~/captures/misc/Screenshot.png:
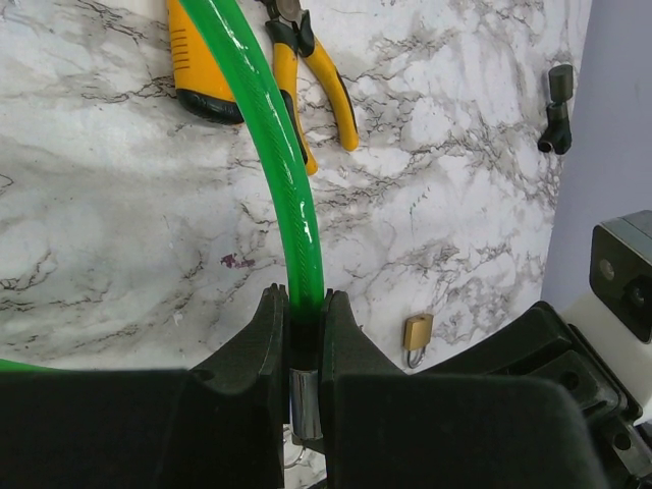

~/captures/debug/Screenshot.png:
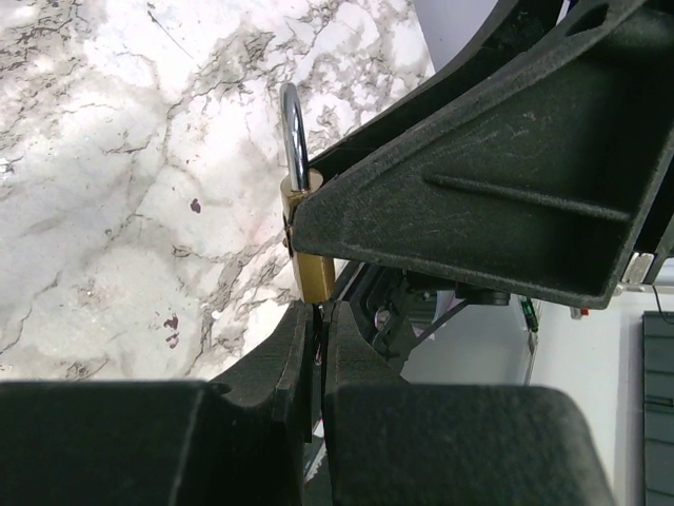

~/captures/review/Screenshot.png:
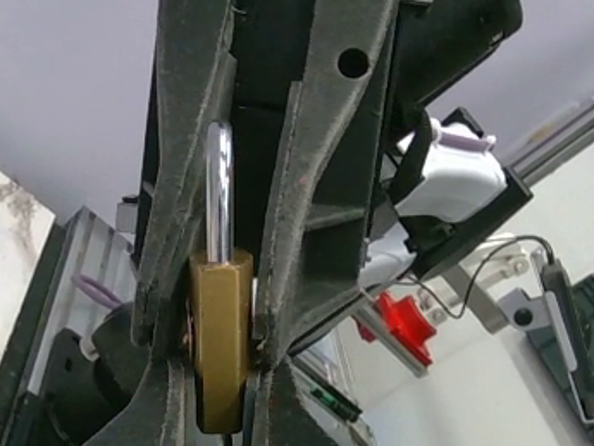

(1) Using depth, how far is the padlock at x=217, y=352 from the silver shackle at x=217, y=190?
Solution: 2.9 centimeters
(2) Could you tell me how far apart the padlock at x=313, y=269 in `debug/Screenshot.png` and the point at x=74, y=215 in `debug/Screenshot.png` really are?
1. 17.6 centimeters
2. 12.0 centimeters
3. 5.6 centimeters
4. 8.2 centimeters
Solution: 1.
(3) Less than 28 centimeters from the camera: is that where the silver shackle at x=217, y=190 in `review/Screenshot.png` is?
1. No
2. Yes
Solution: 2.
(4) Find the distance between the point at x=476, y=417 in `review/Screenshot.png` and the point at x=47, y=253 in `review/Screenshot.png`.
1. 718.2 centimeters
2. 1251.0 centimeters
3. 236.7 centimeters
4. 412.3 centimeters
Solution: 3.
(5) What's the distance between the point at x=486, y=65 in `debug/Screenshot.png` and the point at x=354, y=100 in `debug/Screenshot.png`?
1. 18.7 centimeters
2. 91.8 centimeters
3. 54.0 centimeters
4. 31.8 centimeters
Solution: 4.
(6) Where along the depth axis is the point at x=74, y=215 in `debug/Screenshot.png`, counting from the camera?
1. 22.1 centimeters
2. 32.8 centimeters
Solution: 1.
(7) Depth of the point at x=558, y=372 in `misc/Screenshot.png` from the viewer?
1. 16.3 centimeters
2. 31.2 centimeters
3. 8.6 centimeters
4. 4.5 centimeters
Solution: 1.
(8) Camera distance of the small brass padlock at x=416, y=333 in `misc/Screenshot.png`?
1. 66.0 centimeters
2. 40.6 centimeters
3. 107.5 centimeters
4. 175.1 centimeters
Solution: 2.
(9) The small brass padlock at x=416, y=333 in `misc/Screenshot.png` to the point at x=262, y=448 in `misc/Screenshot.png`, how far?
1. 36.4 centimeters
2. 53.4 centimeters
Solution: 1.
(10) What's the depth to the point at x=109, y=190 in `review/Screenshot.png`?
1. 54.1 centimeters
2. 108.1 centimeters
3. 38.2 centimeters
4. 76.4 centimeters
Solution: 4.
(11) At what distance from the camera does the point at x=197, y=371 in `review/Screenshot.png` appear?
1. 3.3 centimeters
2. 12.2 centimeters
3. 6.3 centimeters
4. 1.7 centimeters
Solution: 2.
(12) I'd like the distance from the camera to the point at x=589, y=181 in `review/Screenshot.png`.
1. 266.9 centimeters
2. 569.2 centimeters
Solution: 1.
